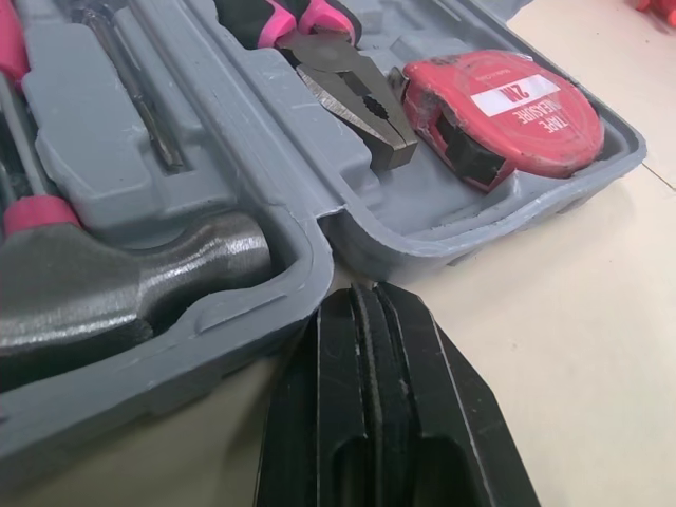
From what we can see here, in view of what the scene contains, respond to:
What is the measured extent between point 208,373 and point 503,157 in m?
0.09

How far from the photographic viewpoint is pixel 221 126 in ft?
0.31

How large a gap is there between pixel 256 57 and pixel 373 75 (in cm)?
3.6

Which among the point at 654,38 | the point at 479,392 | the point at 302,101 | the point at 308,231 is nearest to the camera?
the point at 479,392

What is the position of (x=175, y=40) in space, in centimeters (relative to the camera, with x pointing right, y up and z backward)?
(-4.5, 5.7, -11.0)

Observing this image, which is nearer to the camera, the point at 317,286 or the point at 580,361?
the point at 317,286

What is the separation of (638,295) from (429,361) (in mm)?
106

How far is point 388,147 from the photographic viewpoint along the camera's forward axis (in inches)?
4.43

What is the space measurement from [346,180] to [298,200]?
0.059 ft

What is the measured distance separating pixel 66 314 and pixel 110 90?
6.2cm

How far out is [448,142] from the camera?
12.2 centimetres

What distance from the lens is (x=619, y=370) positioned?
4.44 inches

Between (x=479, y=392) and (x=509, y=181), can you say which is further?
(x=509, y=181)

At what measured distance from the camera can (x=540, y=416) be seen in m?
0.10

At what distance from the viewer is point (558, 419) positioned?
0.10m

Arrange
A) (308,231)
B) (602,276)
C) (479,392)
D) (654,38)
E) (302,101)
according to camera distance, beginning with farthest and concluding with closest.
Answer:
(654,38) > (602,276) > (302,101) > (308,231) > (479,392)

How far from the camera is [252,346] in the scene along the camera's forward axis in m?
0.07

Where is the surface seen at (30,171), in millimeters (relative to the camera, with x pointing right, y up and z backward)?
(-63, 16, -83)

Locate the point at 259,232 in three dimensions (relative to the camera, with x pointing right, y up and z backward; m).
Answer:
(-0.016, 0.004, -0.080)

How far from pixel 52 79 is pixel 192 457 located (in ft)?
0.30

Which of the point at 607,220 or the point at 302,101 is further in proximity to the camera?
the point at 607,220

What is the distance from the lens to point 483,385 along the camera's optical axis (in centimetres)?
6.4

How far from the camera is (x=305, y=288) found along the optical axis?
73 mm
